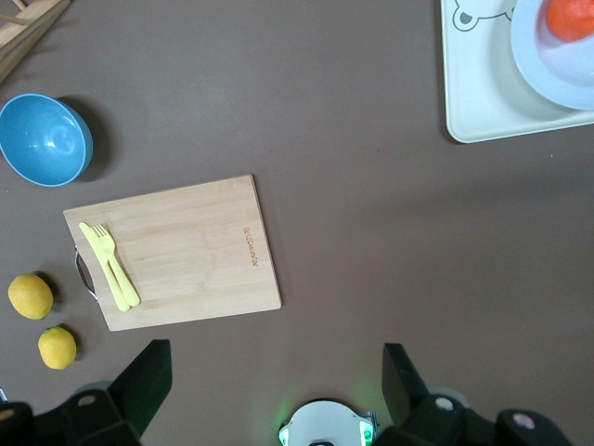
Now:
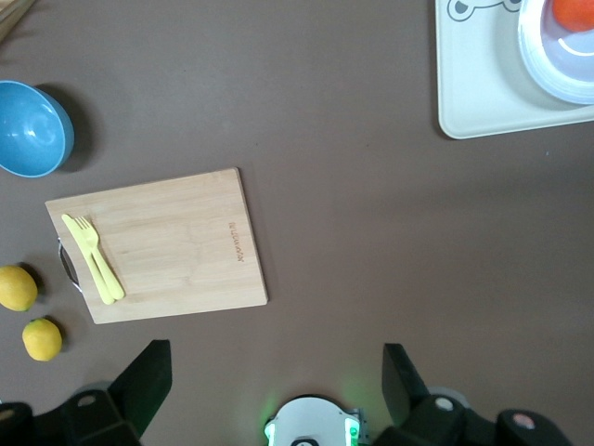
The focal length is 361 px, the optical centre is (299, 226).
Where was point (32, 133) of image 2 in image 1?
[52, 144]
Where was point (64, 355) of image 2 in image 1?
[79, 363]
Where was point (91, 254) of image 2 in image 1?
[107, 261]
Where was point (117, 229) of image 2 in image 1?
[133, 237]
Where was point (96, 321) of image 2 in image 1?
[110, 329]
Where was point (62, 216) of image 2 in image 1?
[80, 224]
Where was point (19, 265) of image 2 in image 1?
[35, 273]
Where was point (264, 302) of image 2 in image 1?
[278, 306]
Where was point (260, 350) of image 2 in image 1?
[273, 354]
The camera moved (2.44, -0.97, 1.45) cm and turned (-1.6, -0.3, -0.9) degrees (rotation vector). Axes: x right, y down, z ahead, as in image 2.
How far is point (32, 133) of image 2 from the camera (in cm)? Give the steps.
Same point in image 1: (52, 144)
Lens distortion: small
Without the rotation = (52, 144) rotated by (1.6, 0.3, 0.9) degrees = (54, 130)
Parallax in x = 54 − 32 = 22 px
Pixels from centre = 54 − 299 = -245 px
Depth = (focal length × move right − pixels from centre × move ahead) ÷ parallax = (361 × 2.44 − (-245) × 1.45) ÷ 22 = (880.84 − (-355.25)) ÷ 22 = 1236.09 ÷ 22 = 56.2 cm
